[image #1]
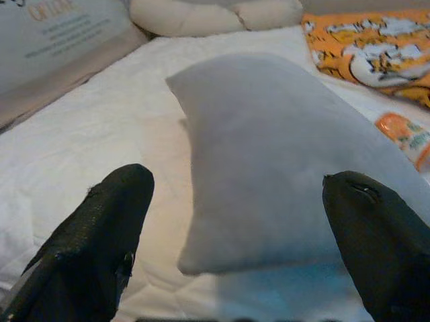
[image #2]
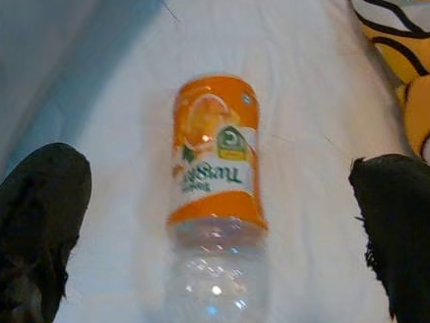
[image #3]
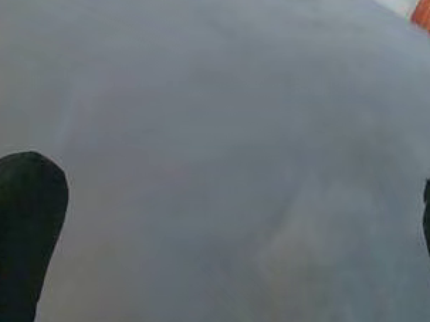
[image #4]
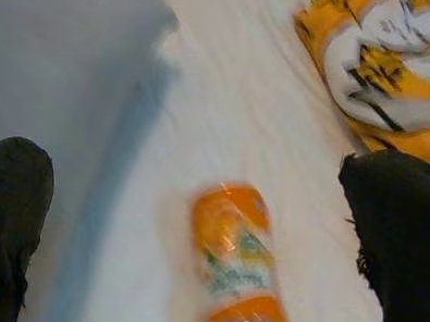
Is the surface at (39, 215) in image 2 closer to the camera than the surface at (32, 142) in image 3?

yes

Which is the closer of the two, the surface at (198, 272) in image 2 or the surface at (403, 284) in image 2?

surface at (403, 284) in image 2

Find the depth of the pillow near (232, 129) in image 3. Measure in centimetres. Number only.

19.9

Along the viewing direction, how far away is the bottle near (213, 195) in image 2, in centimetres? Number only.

20.7

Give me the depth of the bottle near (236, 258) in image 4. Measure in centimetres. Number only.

28.0

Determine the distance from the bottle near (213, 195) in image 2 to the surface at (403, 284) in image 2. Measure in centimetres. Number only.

12.9

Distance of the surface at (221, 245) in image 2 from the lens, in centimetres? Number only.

22.0

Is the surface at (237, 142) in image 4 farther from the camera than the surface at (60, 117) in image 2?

yes

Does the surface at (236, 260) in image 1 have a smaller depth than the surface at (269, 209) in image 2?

yes

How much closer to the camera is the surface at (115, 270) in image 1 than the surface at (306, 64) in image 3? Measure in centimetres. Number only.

14.5

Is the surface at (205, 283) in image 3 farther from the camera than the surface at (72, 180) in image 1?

no

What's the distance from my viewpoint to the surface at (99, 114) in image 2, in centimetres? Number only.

27.5

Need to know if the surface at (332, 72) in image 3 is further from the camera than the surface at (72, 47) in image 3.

no

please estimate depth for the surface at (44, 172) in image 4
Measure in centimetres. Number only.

9.5

